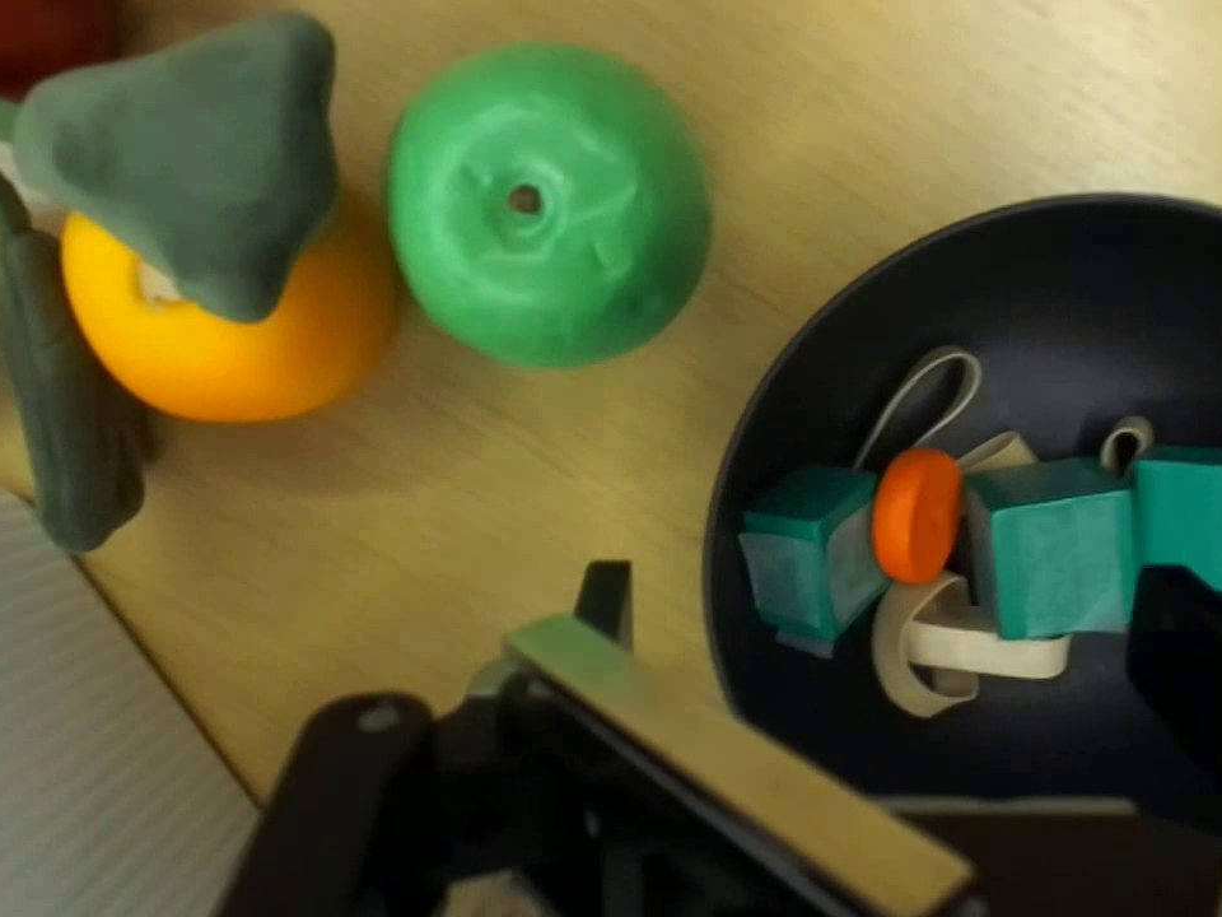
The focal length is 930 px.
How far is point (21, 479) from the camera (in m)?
0.291
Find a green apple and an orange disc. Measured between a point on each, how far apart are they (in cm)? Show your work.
Green apple: pixel (550, 204), depth ≈ 19.7 cm
Orange disc: pixel (917, 517), depth ≈ 24.5 cm
Gap in the image plane ≈ 11.2 cm
Depth gap = 24.5 − 19.7 = 4.8 cm
Total distance = √(gap in the image plane² + depth gap²) = √(11.2² + 4.8²) = 12.2 cm
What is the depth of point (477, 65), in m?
0.202
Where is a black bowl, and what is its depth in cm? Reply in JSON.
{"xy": [1152, 293], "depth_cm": 24.1}
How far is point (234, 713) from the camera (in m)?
0.304
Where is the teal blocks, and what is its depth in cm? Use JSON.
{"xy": [1209, 517], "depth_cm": 24.3}
